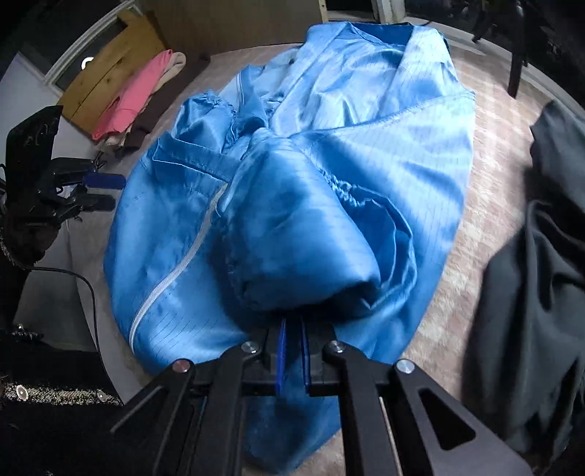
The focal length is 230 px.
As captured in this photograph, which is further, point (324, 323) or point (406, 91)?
point (406, 91)

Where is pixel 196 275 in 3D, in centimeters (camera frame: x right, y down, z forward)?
(-6.9, 2.2, 15.2)

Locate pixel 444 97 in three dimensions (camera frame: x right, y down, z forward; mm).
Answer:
(157, -151, 154)

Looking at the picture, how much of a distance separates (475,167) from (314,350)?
18.5 cm

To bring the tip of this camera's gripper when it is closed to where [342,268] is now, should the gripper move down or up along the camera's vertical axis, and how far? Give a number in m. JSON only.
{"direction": "up", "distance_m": 0.026}

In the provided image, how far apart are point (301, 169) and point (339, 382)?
0.104 metres

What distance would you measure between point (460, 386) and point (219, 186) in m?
0.230

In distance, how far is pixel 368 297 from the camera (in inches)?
4.07

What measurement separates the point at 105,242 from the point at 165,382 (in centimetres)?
35.4

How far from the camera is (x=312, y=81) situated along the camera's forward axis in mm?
198

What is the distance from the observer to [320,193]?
0.112 m

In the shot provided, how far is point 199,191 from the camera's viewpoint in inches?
6.84

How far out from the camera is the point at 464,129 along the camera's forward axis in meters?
0.139

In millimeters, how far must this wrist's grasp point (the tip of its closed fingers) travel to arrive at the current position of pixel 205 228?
89

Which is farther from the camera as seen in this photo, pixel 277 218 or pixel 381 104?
pixel 381 104

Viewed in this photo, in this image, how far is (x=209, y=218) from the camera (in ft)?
0.534

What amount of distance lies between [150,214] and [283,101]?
17.0cm

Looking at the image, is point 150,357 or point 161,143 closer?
point 150,357

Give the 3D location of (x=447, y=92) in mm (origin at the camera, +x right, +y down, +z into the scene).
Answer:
(166, -162, 154)

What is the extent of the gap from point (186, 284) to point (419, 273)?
0.512 ft

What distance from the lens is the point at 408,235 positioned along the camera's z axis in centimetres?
12.0

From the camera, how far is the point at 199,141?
0.612ft

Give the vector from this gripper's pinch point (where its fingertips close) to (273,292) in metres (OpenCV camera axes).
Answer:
(-0.010, -0.013, -0.021)

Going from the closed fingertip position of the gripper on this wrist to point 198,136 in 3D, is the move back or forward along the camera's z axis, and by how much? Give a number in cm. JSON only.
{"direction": "forward", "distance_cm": 5.8}

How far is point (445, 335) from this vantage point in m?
0.110
